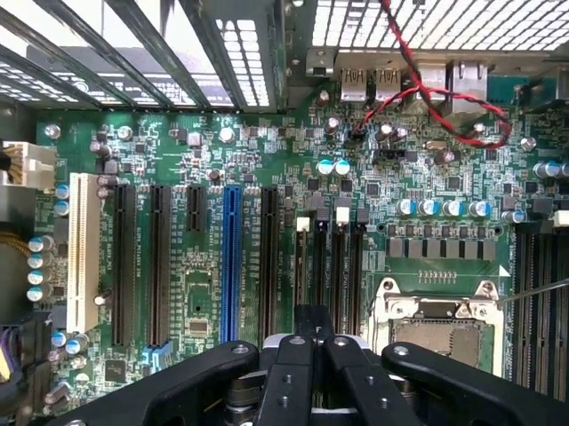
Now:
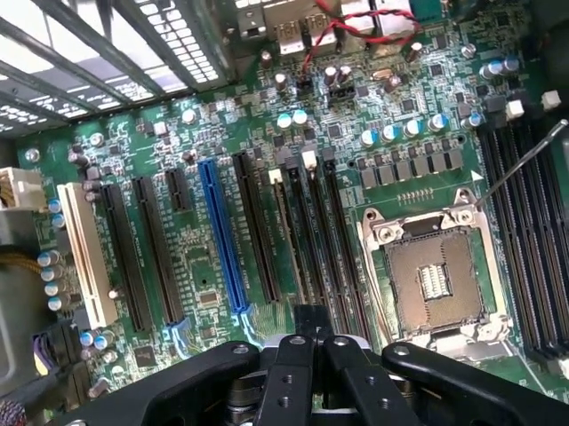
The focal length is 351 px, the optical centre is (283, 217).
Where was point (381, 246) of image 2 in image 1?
[391, 320]
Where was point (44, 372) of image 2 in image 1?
[7, 374]
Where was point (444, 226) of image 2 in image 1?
[458, 315]
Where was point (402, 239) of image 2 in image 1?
[413, 317]
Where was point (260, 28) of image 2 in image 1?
[327, 69]
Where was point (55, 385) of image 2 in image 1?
[13, 397]
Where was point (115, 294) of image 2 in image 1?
[102, 300]
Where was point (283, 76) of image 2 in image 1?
[335, 121]
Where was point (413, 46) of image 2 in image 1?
[476, 126]
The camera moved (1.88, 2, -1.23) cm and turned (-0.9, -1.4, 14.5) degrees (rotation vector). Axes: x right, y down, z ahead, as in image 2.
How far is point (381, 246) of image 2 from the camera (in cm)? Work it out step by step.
Match in image 1: (391, 320)
Lens distortion: small
Corrected for the turn = (391, 320) rotated by (0.9, 1.4, -14.5) degrees = (422, 283)
Shift in x = 422 - 381 = 41 px
Pixels from centre = 422 - 283 = 139 px
Depth = (focal length * move right - pixels from centre * move ahead) / shift = (351 * 1.88 - 139 * (-1.23)) / 41 = (659.88 - (-170.97)) / 41 = 830.85 / 41 = 20.3 cm
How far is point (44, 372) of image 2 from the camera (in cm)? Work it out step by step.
Match in image 1: (7, 374)
Lens distortion: small
Corrected for the turn = (7, 374) rotated by (0.9, 1.4, -14.5) degrees = (69, 426)
Shift in y = 426 - 372 = 54 px
Pixels from centre = 426 - 217 = 209 px
Depth = (focal length * move down - pixels from centre * move ahead) / shift = (351 * 2 - 209 * (-1.23)) / 54 = (702 - (-257.07)) / 54 = 959.07 / 54 = 17.8 cm
